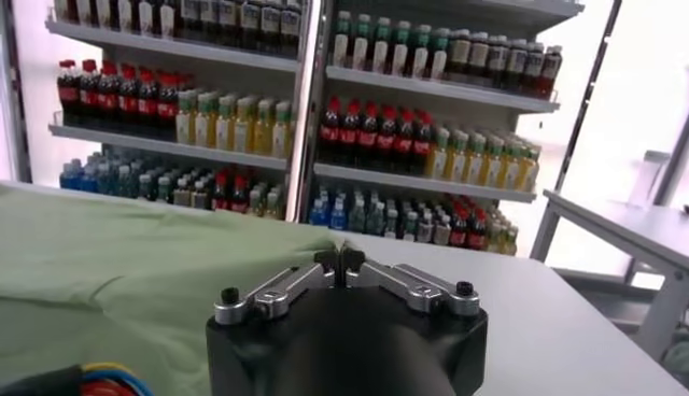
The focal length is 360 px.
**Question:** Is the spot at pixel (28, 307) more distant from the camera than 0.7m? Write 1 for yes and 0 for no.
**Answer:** 0

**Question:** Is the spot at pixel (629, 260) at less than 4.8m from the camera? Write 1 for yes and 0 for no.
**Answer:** 1

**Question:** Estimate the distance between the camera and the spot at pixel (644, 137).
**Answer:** 1.95m

